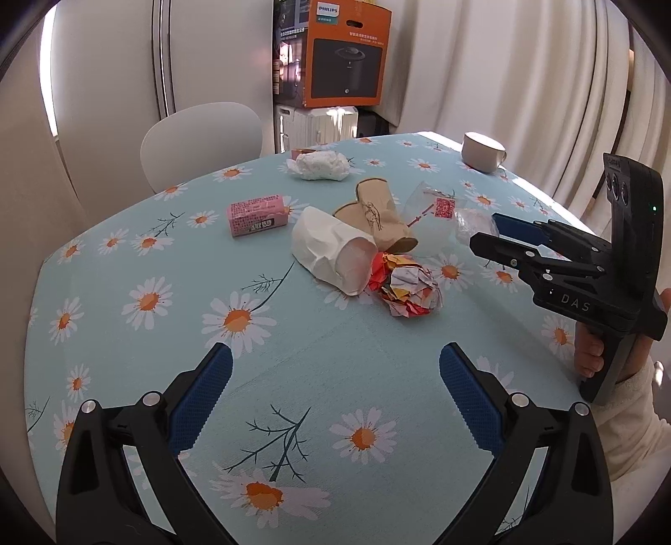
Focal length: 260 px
To make the mug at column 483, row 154's bounding box enclose the pink packet at column 264, row 212 as well, do you extend it on the right or left side?
Left
Would you need to subtract from the mug's x-coordinate to reach the centre's x?
Yes
Would the pink packet at column 264, row 212 need a longer hook than the mug to pull it in to the camera?
No
